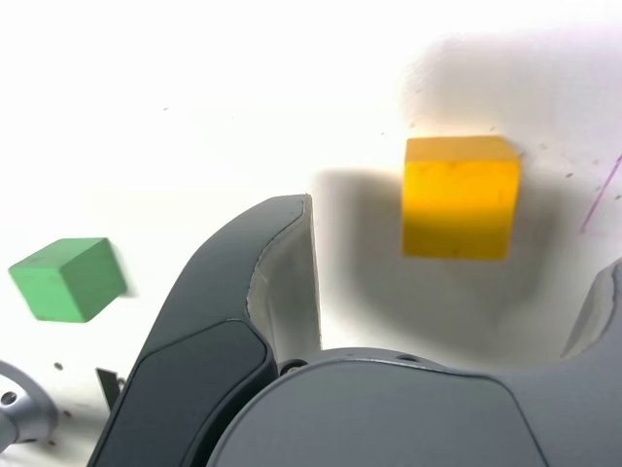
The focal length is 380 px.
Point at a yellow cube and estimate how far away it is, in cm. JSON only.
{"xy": [459, 196], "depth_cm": 13.9}
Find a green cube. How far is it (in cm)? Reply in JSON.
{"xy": [68, 278], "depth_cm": 21.9}
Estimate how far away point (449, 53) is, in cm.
15.6
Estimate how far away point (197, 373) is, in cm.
6.8
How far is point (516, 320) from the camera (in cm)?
20.4
